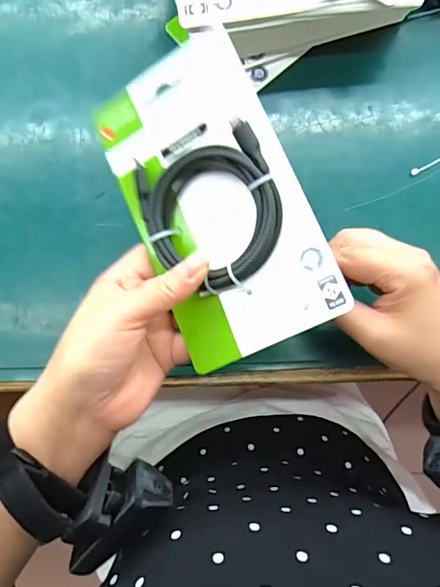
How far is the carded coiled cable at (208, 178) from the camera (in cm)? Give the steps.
Edge pixels: (150, 66), (278, 343)
True size ≈ 17.6 cm
Size in pixels = sqrt((278 - 150)^2 + (343 - 66)^2) = 305 px
Focal length ≈ 440 px
Distance = focal length * true size / size in pixels = 440 * 17.6 / 305 = 25.4 cm
